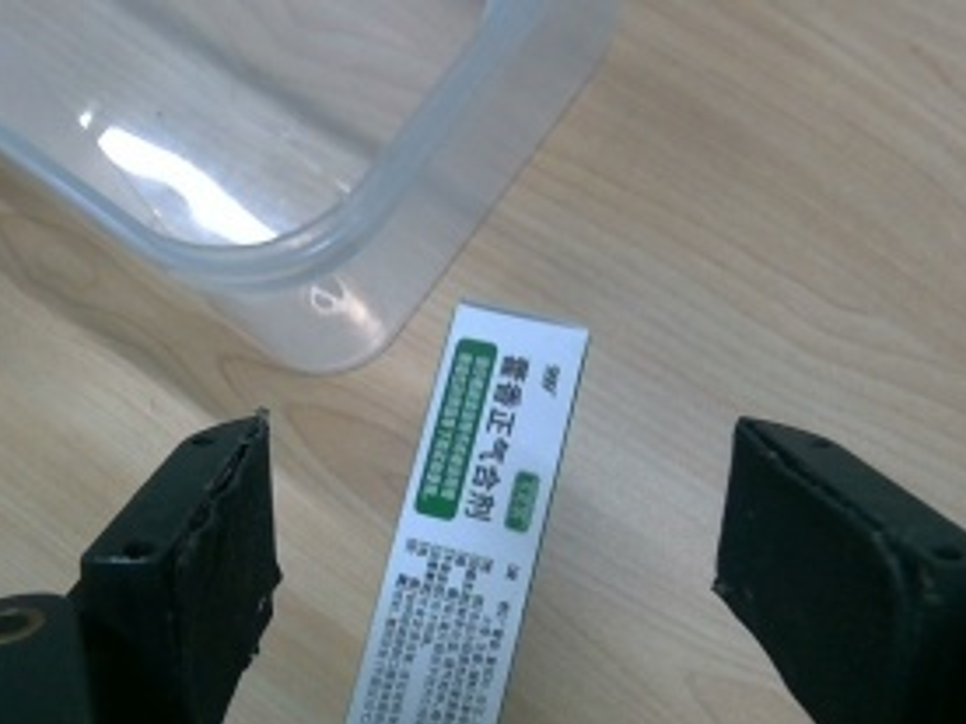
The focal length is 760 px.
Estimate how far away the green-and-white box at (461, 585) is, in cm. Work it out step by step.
True size ≈ 2.6 cm
Edge pixels: (386, 567), (522, 601)
Size in pixels = √((522 − 386)² + (601 − 567)²) = 140 px
Distance = focal length × true size / size in pixels = 760 × 2.6 / 140 = 14.1 cm
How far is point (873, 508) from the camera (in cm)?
7.5
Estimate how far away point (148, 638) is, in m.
0.069
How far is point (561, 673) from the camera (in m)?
0.229
